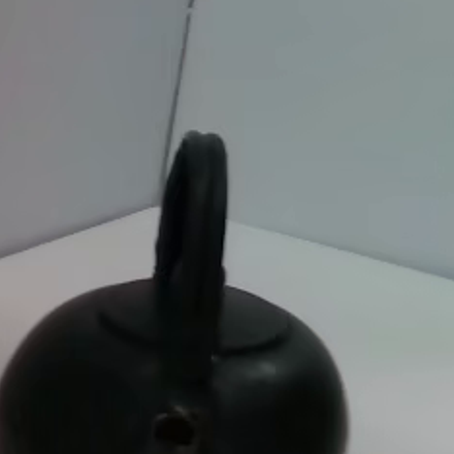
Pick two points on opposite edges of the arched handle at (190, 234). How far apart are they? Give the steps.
Real span ≈ 8.7 cm
Edges: (187, 377), (193, 132)
Span in pixels = √((193 - 187)² + (377 - 132)²) = 245 px
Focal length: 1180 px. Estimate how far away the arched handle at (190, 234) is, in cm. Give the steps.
Depth = focal length · real span / span in pixels = 1180 · 8.7 / 245 = 41.9 cm
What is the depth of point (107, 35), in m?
0.794
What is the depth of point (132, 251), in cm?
79.8
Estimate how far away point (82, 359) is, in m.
0.398
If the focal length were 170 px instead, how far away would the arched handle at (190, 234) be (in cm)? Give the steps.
Depth = focal length · real span / span in pixels = 170 · 8.7 / 245 = 6.0 cm
